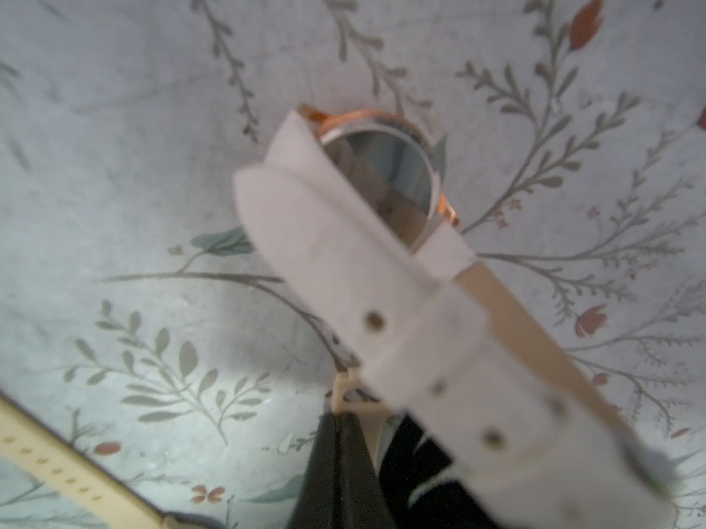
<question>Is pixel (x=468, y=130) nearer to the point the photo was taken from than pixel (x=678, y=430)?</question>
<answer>yes</answer>
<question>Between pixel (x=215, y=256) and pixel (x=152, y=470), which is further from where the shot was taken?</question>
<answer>pixel (x=152, y=470)</answer>
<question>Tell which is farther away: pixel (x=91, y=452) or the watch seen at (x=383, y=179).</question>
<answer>pixel (x=91, y=452)</answer>
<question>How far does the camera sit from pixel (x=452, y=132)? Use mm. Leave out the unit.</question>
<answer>64</answer>
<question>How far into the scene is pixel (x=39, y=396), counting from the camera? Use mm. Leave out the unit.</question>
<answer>77</answer>
